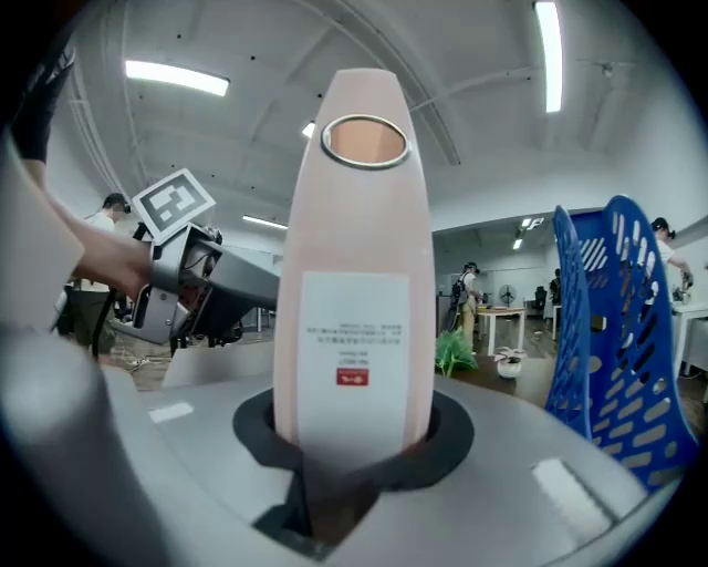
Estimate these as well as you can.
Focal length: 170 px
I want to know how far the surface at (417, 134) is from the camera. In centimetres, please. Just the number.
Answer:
208.0
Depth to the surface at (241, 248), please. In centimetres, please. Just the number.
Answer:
450.3
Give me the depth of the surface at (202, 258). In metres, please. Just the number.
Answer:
0.115
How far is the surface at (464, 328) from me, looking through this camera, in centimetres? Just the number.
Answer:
227.3
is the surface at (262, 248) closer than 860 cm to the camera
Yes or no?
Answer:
Yes
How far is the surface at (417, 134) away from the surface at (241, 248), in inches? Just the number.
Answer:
209.0
